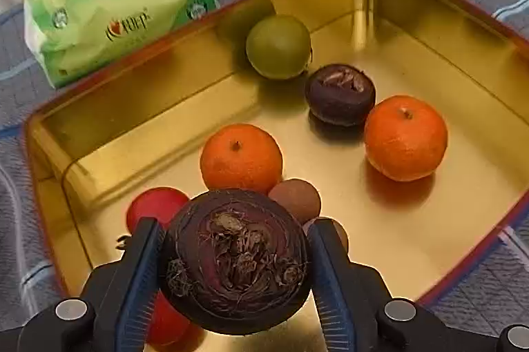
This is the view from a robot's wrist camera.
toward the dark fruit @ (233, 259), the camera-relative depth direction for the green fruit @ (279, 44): closer
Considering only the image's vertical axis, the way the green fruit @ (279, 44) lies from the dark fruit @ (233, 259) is up.
